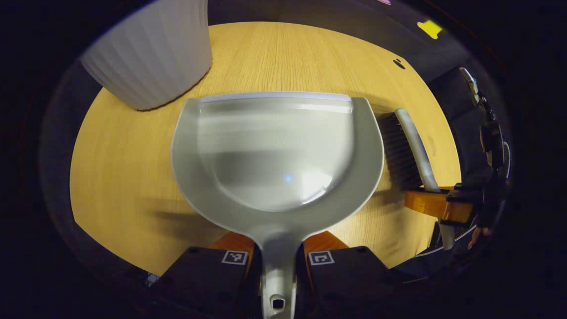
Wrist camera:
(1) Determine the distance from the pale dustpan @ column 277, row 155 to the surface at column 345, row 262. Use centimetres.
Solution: 10.9 cm.
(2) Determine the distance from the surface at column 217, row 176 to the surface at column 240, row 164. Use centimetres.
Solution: 2.5 cm.
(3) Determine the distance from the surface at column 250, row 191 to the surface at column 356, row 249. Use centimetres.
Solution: 10.0 cm.
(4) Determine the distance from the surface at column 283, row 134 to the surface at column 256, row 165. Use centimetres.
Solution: 4.1 cm.
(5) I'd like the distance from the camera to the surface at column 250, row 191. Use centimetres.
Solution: 13.3 cm.
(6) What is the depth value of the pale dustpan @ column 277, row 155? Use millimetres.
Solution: 140 mm.
